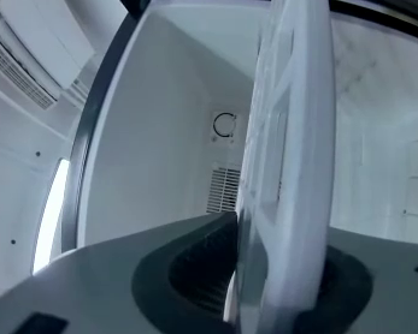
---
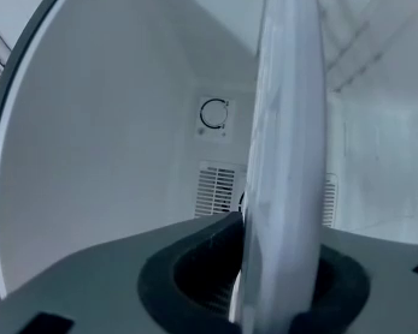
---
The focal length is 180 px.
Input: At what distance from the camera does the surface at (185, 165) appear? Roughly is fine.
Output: ~244 mm.
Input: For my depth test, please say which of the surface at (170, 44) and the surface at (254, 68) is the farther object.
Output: The surface at (254, 68).
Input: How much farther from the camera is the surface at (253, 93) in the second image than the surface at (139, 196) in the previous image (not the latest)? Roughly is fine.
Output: 45 mm.
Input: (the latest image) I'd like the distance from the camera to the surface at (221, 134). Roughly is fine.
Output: ~239 mm.
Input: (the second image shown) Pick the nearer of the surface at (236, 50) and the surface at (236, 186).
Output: The surface at (236, 50).
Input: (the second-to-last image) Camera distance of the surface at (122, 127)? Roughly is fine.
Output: ~148 mm.
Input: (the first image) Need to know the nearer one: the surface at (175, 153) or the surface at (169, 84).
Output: The surface at (169, 84).
